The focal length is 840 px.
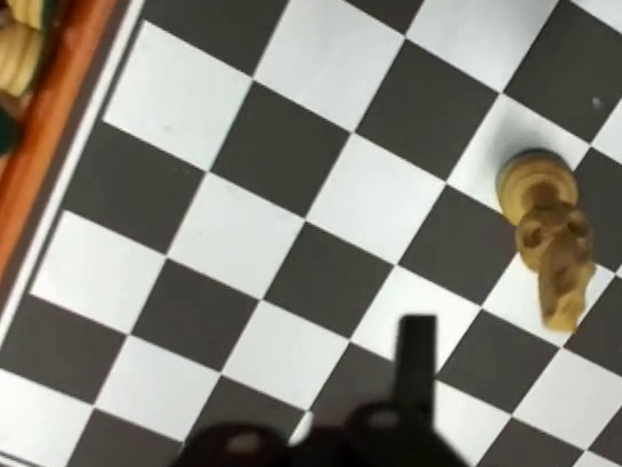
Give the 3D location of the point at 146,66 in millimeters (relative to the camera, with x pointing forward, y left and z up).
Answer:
(310, 56, 58)

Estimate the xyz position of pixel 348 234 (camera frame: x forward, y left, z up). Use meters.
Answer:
(0.328, -0.015, 0.000)

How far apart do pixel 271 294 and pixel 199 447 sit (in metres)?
0.227

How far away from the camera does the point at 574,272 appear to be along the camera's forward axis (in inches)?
9.96

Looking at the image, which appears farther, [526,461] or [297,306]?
[526,461]

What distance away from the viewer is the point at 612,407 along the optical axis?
350mm

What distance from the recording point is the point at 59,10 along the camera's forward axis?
1.009ft

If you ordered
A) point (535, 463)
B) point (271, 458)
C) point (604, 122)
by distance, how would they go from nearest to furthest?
point (271, 458) → point (604, 122) → point (535, 463)

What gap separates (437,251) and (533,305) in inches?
1.84

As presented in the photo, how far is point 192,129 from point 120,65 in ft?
0.104

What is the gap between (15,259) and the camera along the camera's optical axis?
34.0 centimetres

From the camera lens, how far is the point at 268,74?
307 mm

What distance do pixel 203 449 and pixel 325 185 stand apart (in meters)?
0.215

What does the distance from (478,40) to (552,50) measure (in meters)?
0.027

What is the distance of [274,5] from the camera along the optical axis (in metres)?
0.298

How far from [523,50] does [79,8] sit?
0.503ft

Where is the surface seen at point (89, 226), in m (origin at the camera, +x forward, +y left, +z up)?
(0.334, 0.081, 0.002)

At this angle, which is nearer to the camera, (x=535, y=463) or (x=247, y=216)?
(x=247, y=216)

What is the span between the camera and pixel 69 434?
0.373m

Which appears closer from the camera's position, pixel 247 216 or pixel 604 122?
pixel 604 122

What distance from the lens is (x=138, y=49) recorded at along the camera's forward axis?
0.308 m

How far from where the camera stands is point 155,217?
33.1cm

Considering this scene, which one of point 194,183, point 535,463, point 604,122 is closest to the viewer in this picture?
point 604,122
